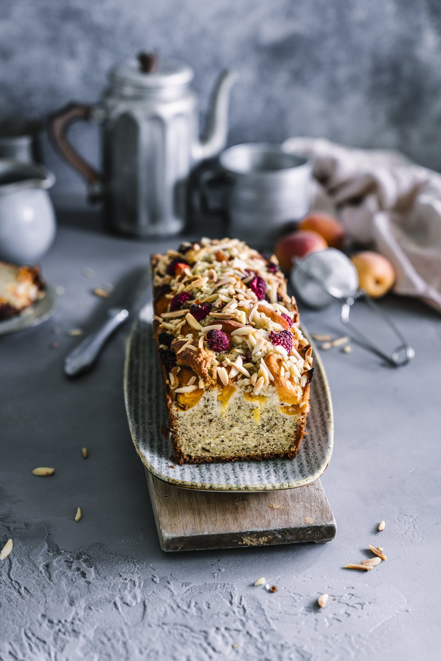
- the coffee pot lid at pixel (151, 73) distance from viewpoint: 102 cm
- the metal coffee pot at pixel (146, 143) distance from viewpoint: 104 cm
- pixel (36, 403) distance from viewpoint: 84 cm
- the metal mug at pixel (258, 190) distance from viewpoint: 104 cm
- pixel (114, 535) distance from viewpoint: 74 cm
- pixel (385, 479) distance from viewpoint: 79 cm
